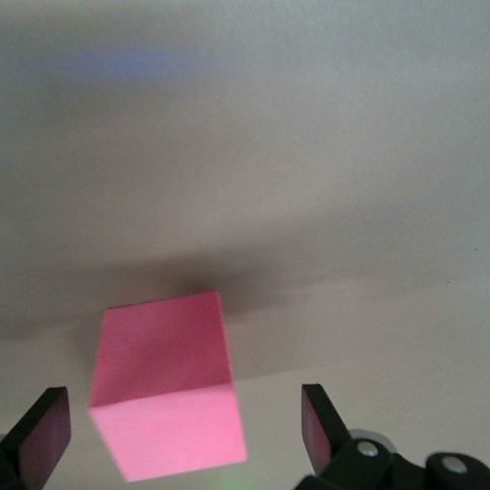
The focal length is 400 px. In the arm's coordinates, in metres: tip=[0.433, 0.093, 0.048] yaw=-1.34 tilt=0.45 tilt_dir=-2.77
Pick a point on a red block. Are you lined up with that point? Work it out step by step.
Red block: pixel (164, 398)
Going straight down, the gripper lands at: (186, 390)
Offset right in the image ≈ -0.009 m
Offset up in the image ≈ 0.001 m
Image right, in the arm's axes = (cos(yaw), sin(yaw)) = (cos(-1.34), sin(-1.34)) = (0.229, -0.973)
Image up, in the arm's axes = (-sin(yaw), cos(yaw)) = (0.973, 0.229)
Move = offset right × image right + offset up × image up = -0.009 × (0.229, -0.973) + 0.001 × (0.973, 0.229) = (-0.001, 0.009) m
Goal = tip + move = (0.433, 0.093) + (-0.001, 0.009) = (0.432, 0.102) m
Distance to move = √((-0.001)² + 0.009²) = 0.009 m
Lined up (within 0.02 m)? 0.009 < 0.02, so yes
